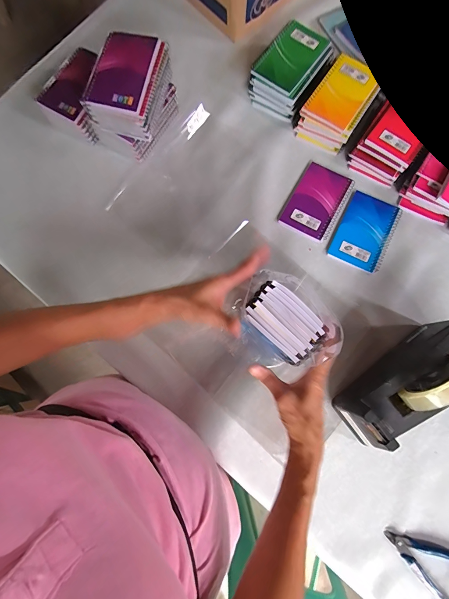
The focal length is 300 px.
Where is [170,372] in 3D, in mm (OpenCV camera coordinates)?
(-86, 117, 481)

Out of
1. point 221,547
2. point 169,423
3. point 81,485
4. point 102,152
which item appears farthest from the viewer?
point 102,152

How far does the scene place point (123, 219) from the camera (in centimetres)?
52.4

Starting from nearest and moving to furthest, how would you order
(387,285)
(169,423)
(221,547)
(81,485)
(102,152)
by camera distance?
1. (81,485)
2. (221,547)
3. (169,423)
4. (387,285)
5. (102,152)

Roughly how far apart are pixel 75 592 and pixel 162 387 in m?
0.326

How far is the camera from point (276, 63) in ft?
1.704

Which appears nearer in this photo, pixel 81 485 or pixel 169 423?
pixel 81 485

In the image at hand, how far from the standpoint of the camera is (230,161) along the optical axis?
21.91 inches

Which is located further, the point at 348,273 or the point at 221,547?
the point at 348,273

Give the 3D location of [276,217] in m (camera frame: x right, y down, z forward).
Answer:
(0.091, -0.144, 0.532)

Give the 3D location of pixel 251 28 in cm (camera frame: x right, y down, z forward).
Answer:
(5.5, -55.1, 61.4)

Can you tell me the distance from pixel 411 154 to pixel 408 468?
49.7 cm

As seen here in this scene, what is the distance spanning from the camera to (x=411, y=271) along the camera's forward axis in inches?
20.06

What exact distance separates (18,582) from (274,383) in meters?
0.275

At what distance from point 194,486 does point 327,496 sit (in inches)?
8.90

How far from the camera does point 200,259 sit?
507mm

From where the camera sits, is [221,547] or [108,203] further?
[108,203]

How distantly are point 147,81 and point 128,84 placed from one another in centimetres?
3.3

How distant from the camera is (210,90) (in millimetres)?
587

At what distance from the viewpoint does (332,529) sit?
0.424 m

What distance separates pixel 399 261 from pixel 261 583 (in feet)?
1.576

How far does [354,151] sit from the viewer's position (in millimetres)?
525

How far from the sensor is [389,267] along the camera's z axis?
50.9cm
